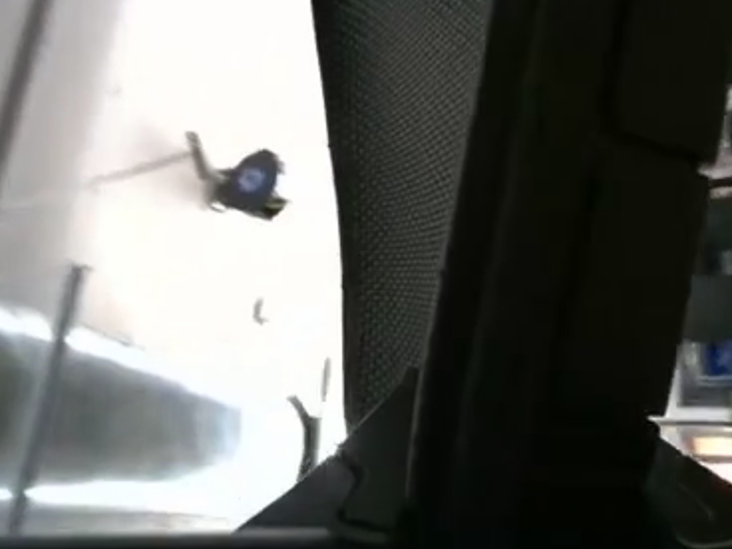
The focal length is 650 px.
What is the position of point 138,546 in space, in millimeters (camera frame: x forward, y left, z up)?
(36, 12, -15)

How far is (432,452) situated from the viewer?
0.203ft

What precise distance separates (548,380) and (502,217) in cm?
1.6

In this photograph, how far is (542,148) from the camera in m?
0.059

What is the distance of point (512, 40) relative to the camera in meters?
0.060

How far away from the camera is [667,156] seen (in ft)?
0.195

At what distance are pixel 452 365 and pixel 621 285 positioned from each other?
18 mm

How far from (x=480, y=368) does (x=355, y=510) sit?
0.060ft

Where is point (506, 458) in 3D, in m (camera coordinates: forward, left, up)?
(0.060, -0.013, -0.018)

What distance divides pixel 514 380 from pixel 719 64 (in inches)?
1.44

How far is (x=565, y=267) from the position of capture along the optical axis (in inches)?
2.34

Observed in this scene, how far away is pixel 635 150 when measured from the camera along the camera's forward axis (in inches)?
2.34

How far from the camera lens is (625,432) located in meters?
0.060

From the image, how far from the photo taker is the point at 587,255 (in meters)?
0.060

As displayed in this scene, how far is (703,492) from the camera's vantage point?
62mm

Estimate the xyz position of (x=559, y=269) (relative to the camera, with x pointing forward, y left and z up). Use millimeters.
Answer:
(60, -18, 0)

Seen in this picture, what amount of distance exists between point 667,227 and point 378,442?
0.134 feet
